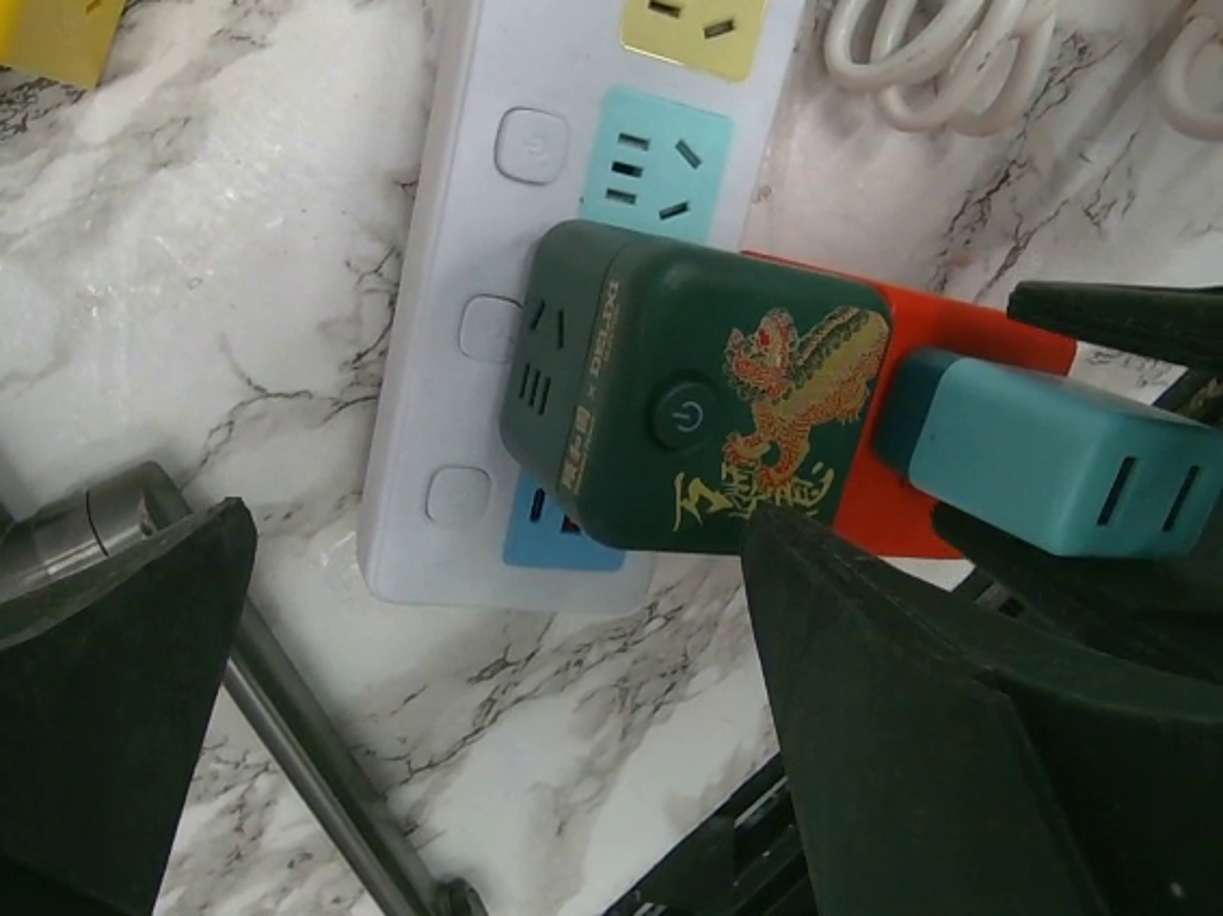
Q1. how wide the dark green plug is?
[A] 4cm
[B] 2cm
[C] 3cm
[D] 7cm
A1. D

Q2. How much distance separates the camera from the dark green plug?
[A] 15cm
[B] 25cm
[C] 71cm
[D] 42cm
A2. A

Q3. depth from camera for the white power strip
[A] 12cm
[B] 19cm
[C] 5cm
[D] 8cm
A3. B

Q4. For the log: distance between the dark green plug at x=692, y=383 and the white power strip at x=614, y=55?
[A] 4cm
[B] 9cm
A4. B

